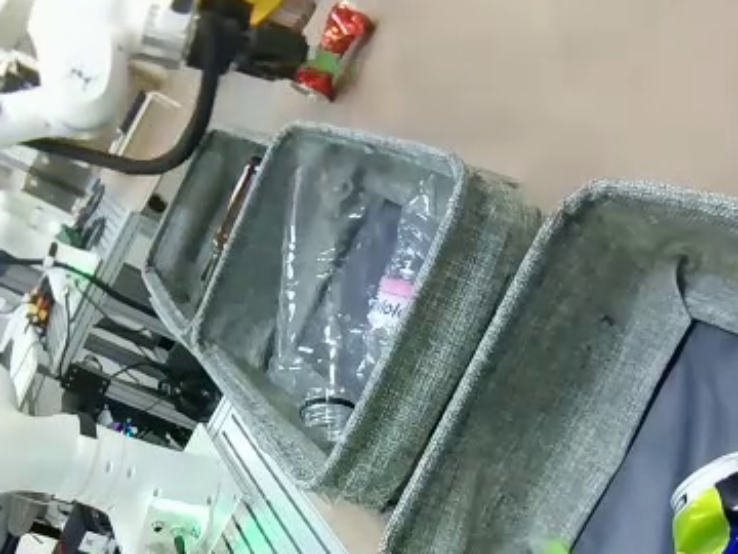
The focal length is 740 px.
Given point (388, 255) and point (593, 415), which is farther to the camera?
point (388, 255)

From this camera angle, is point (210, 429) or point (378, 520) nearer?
point (378, 520)

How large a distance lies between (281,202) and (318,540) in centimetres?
36.7

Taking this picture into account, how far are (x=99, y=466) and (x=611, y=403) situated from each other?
75.4 centimetres

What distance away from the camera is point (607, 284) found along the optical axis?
370mm

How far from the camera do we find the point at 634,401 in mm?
357

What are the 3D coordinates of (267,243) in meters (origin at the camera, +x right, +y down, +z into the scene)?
(-0.090, -0.031, 0.664)

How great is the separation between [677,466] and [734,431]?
3.4cm

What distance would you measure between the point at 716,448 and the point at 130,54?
66.5cm

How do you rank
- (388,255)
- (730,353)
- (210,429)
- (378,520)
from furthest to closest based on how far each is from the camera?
(210,429), (388,255), (378,520), (730,353)

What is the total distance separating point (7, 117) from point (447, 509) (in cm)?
63.3

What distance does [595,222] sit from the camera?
34.5cm

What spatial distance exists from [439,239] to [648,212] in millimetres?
125

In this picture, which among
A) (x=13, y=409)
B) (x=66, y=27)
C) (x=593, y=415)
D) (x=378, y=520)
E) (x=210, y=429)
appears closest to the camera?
(x=593, y=415)

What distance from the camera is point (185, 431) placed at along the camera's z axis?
2.520 metres

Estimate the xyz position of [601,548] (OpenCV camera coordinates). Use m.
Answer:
(0.116, 0.129, 0.336)

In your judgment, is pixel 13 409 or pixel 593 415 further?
pixel 13 409

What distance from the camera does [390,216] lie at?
2.070ft

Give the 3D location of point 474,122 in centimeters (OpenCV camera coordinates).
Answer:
(8.9, -13.0, 61.2)

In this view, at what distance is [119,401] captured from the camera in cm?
240.9

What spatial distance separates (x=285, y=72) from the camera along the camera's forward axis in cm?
81.7

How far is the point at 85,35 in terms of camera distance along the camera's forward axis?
705mm

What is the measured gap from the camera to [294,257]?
681 mm
